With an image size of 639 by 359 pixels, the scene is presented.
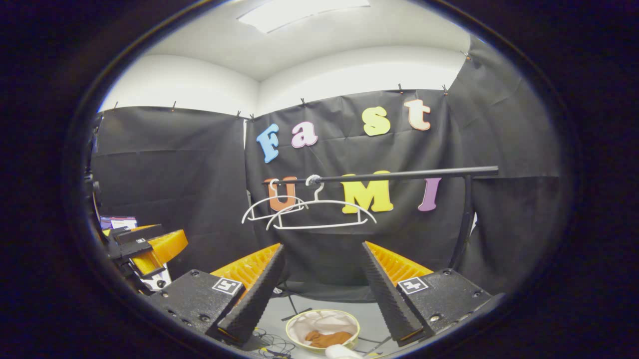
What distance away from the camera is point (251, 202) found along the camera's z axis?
4.126ft

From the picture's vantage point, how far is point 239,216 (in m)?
1.179

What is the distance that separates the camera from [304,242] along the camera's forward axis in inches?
43.15

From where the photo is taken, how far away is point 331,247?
1.029 m

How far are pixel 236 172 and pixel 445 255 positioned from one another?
1776mm

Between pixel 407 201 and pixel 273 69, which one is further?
pixel 273 69

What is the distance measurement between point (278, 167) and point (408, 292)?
1.234m

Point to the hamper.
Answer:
(299, 324)

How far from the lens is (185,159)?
97.0 cm

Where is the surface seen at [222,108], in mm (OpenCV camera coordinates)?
(-1211, -1049, 1492)

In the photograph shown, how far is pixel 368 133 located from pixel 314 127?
400 mm

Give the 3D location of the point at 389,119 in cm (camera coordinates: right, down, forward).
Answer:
(46.9, -49.8, 94.7)

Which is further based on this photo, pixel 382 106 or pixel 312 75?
pixel 312 75

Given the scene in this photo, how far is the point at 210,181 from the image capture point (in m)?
1.056

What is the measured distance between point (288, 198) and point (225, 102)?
64.54 inches

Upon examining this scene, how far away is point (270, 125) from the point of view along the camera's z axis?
1.242 metres

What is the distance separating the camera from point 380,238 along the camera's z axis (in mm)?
932

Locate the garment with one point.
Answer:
[325,338]

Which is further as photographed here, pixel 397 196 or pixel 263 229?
pixel 263 229
